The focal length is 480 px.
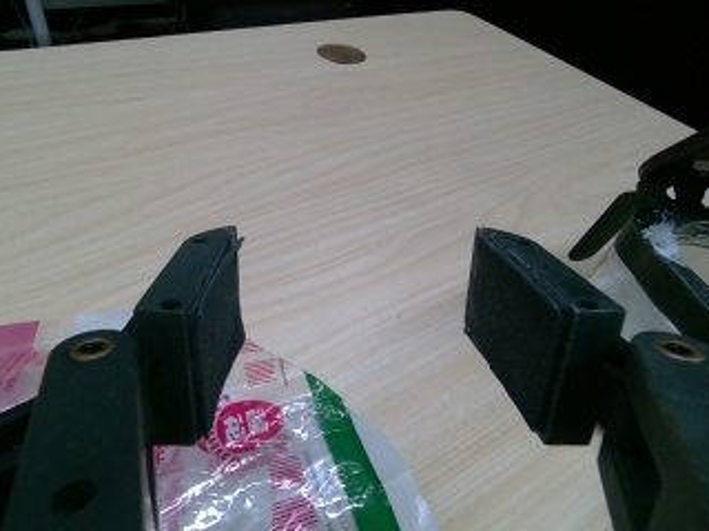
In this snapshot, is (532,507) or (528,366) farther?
(532,507)

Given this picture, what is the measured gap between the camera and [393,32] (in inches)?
21.52

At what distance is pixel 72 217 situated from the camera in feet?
0.855

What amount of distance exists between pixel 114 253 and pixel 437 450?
0.189 meters

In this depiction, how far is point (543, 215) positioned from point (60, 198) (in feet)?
1.014

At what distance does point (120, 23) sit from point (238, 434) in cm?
207.9

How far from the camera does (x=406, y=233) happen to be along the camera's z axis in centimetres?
30.1

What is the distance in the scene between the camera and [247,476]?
5.75 inches

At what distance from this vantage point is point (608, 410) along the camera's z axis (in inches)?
3.09

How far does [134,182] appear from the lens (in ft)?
0.953

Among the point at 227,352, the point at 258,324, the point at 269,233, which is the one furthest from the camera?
the point at 269,233

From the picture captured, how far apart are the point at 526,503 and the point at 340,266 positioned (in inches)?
5.62

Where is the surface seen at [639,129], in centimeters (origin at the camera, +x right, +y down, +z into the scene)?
(26.5, -12.7, 46.4)

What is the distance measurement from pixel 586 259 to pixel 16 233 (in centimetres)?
33.3

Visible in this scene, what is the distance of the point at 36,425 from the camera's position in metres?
0.055

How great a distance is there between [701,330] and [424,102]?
0.314 m

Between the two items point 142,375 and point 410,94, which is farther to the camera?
point 410,94

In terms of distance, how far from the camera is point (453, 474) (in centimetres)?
19.9

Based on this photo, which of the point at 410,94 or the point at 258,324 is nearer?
the point at 258,324

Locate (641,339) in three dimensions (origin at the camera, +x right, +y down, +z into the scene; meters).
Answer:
(0.044, 0.011, 0.076)

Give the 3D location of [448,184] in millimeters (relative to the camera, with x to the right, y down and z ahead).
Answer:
(66, -57, 346)

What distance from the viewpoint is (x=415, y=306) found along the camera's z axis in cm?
25.9

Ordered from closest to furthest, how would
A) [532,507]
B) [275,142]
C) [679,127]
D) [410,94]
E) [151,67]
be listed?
[532,507] < [275,142] < [151,67] < [410,94] < [679,127]
